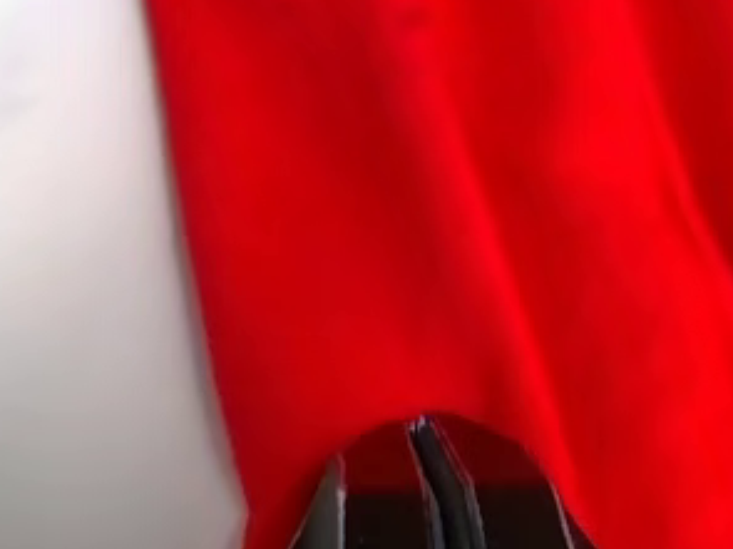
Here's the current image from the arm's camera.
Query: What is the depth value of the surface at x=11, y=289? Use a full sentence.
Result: The surface at x=11, y=289 sits 10.2 cm from the camera.
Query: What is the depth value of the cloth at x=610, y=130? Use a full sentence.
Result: The cloth at x=610, y=130 sits 11.3 cm from the camera.
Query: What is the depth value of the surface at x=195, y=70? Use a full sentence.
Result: The surface at x=195, y=70 sits 11.0 cm from the camera.
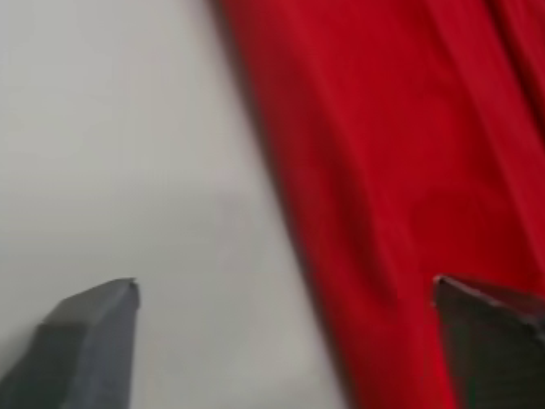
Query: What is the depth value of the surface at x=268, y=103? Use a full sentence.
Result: The surface at x=268, y=103 sits 13.3 cm from the camera.
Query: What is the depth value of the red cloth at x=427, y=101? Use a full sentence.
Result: The red cloth at x=427, y=101 sits 14.8 cm from the camera.
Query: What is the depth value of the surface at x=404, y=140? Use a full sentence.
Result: The surface at x=404, y=140 sits 13.8 cm from the camera.
